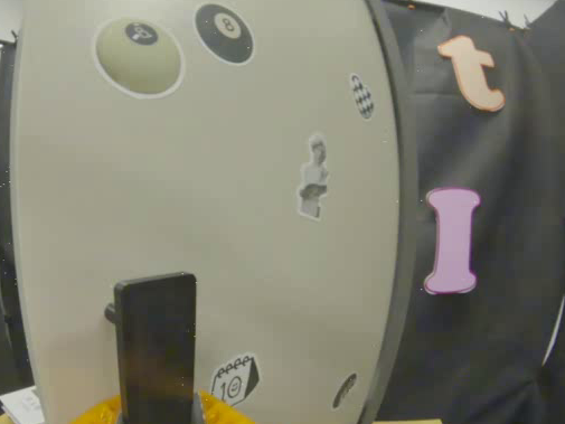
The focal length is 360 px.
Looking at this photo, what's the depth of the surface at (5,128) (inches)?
about 35 inches

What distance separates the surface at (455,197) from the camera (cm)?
about 92 centimetres

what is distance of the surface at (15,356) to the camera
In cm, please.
about 88 centimetres

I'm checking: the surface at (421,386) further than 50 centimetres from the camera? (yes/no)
yes

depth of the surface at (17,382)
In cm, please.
about 86 centimetres

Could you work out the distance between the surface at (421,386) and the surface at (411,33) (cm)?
about 120 centimetres

